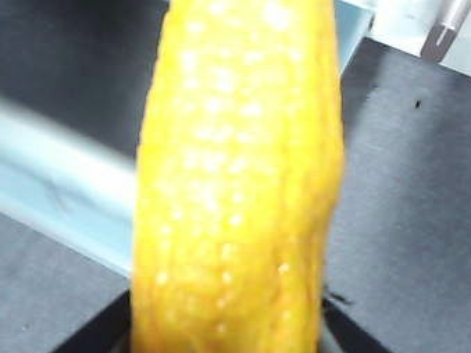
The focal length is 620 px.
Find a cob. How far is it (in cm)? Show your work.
Location: (239, 216)
Edges: (135, 213), (328, 225)
Span in pixels = √((328 − 135)² + (225 − 213)²) = 193 px
Actual span ≈ 3.1 cm
Depth = focal length × actual span ÷ span in pixels = 620 × 3.1 ÷ 193 = 10.0 cm
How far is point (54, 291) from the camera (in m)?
0.324
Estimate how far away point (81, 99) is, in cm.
35.0
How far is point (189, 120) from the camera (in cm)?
9.5
